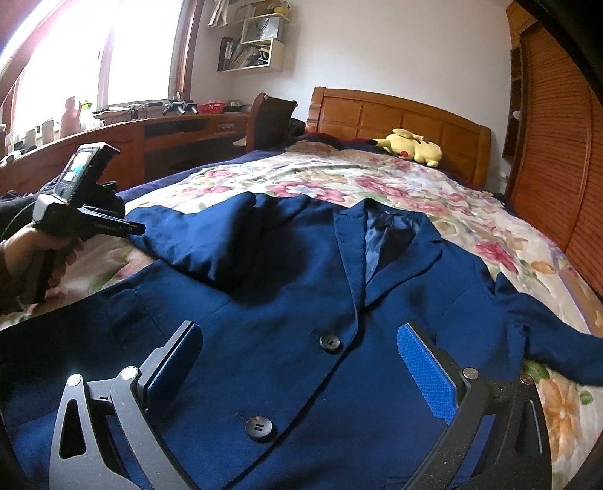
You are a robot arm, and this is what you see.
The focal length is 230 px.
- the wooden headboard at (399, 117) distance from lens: 134.9 cm
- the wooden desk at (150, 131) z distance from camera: 93.1 cm
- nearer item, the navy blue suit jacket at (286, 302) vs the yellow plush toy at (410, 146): the navy blue suit jacket
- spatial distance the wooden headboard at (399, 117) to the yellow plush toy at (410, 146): 33.7 cm
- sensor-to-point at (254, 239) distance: 30.3 cm
